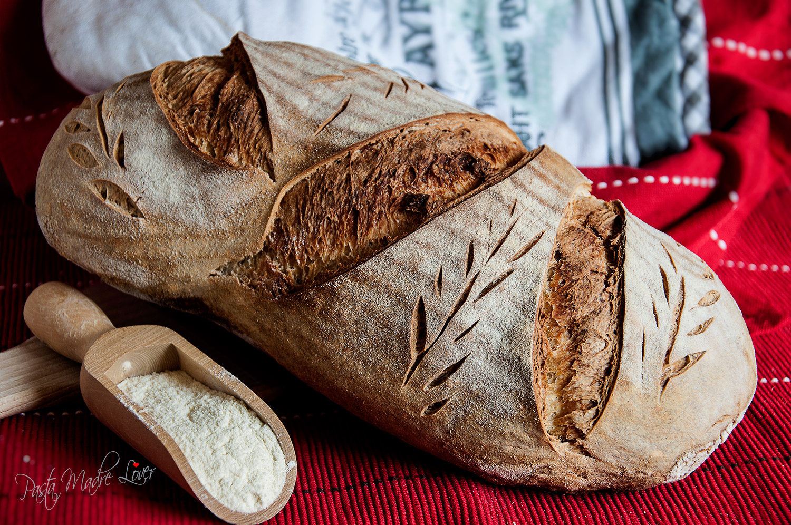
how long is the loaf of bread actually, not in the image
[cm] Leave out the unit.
33.1

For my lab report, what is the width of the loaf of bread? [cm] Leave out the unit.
14.5

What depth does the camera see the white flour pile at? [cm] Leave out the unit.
31.6

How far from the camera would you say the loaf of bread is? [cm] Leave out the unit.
32.5

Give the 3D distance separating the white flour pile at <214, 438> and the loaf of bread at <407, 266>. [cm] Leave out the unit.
10.8

